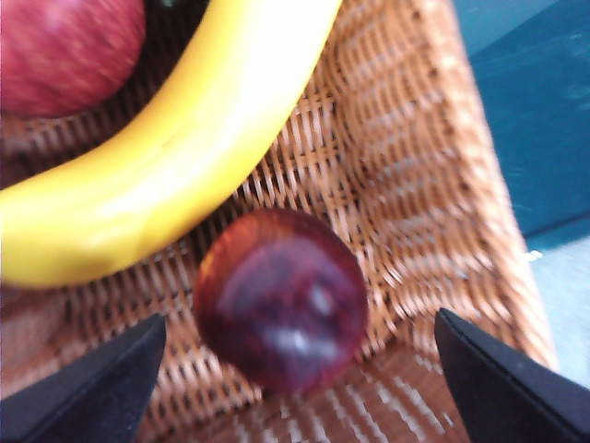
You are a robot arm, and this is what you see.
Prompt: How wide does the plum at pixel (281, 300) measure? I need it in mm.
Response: 56 mm

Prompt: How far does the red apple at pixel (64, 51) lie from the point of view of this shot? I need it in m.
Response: 0.116 m

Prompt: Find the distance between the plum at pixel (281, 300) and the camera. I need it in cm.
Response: 12.2 cm

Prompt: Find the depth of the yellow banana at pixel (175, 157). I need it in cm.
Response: 13.6 cm

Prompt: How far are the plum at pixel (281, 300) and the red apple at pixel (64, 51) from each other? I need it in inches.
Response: 3.6 in

